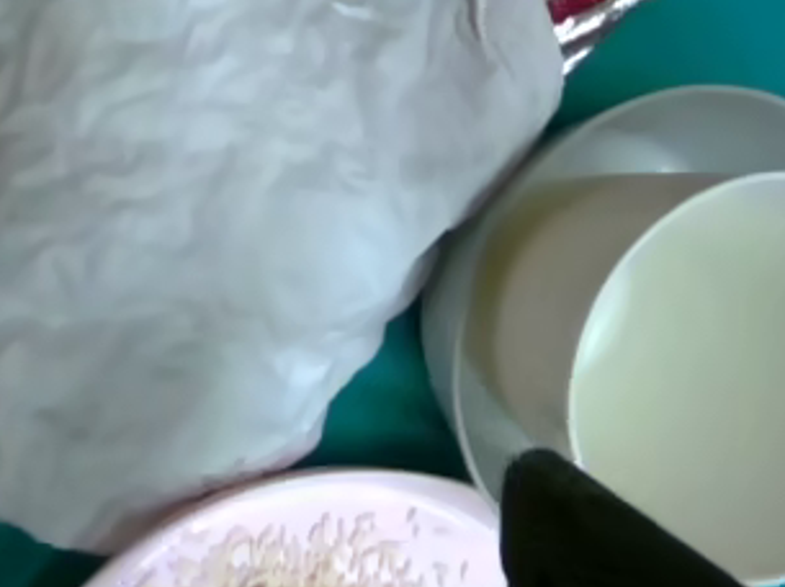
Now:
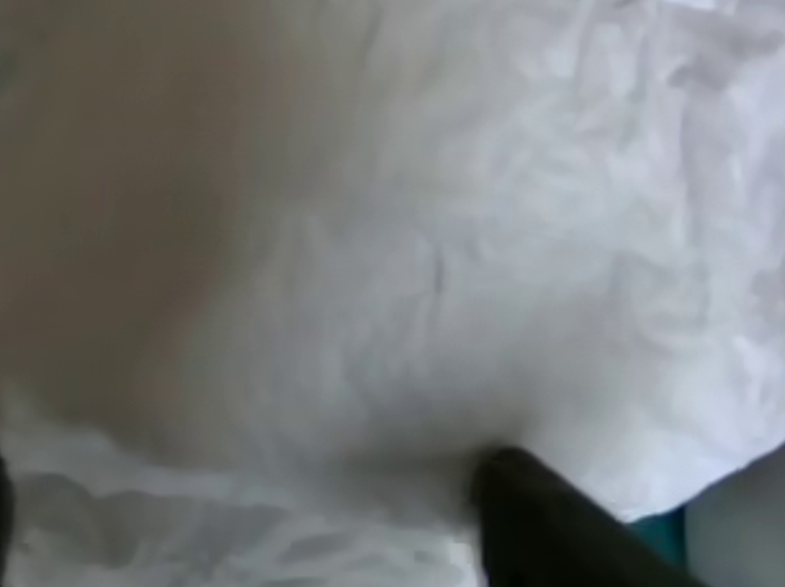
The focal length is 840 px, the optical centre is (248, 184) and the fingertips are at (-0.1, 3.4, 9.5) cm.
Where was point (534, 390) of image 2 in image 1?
[290, 218]
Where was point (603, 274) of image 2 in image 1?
[319, 151]
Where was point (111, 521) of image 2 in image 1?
[60, 340]
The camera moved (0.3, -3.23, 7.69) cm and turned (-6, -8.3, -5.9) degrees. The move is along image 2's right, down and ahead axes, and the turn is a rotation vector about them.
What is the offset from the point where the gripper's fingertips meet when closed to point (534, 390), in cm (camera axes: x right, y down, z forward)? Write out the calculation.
Match in image 1: (290, 218)
Lens distortion: small
Without the rotation = (290, 218) rotated by (6, 8.3, 5.9) degrees = (415, 140)
Shift in y = 140 - 390 = -250 px
Pixels from centre = 140 - 184 = -44 px
Depth = (focal length * move down - pixels from centre * move ahead) / shift = (840 * (-3.23) - (-44) * 7.69) / (-250) = (-2713.2 - (-338.36)) / (-250) = -2374.84 / (-250) = 9.5 cm
Right of the camera = (x - centre x) * depth / focal length = (534 - 248) * 9.5 / 840 = 3.2 cm
Down from the camera = (y - centre y) * depth / focal length = (390 - 184) * 9.5 / 840 = 2.3 cm
From the fingertips = (right, down, depth) - fingertips = (3.2, 2.3, 9.5) - (-0.1, 3.4, 9.5) = (3.3, -1.1, 0.0) cm
If I closed now, would that point be between the fingertips? maybe
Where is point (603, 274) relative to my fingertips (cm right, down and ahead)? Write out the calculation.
Match in image 1: (319, 151)
Lens distortion: small
Without the rotation = (319, 151) rotated by (6, 8.3, 5.9) degrees = (453, 75)
Shift in y = 75 - 274 = -199 px
Pixels from centre = 75 - 184 = -109 px
Depth = (focal length * move down - pixels from centre * move ahead) / shift = (840 * (-3.23) - (-109) * 7.69) / (-199) = (-2713.2 - (-838.21)) / (-199) = -1874.99 / (-199) = 9.4 cm
Right of the camera = (x - centre x) * depth / focal length = (603 - 248) * 9.4 / 840 = 4.0 cm
Down from the camera = (y - centre y) * depth / focal length = (274 - 184) * 9.4 / 840 = 1.0 cm
From the fingertips = (right, down, depth) - fingertips = (4.0, 1.0, 9.4) - (-0.1, 3.4, 9.5) = (4.1, -2.4, -0.1) cm
If I closed now, would that point be between the fingertips? no
